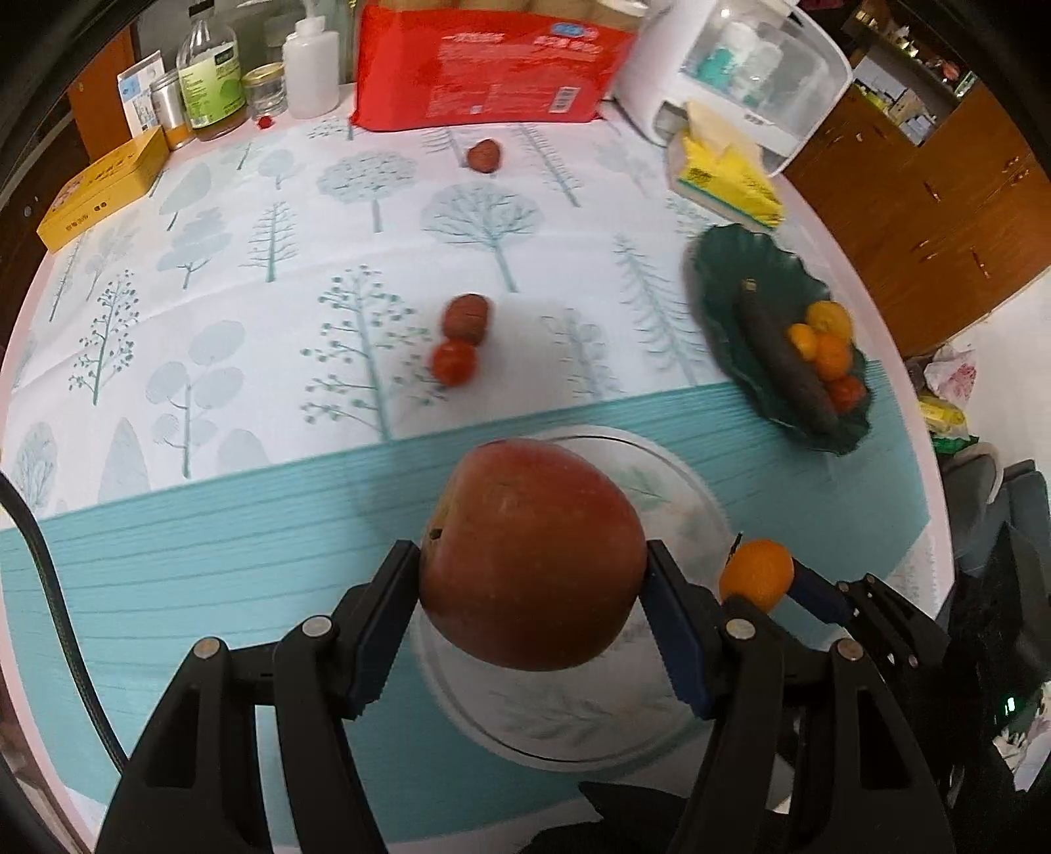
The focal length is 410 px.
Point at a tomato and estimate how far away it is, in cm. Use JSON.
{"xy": [454, 362], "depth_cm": 20.9}
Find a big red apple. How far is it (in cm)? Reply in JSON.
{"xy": [531, 552], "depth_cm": 8.5}
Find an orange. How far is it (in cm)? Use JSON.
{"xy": [756, 573], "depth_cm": 15.2}
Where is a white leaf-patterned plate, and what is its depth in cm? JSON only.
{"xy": [689, 500], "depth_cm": 24.1}
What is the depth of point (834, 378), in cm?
28.2
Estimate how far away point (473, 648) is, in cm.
9.2
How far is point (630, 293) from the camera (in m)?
0.284
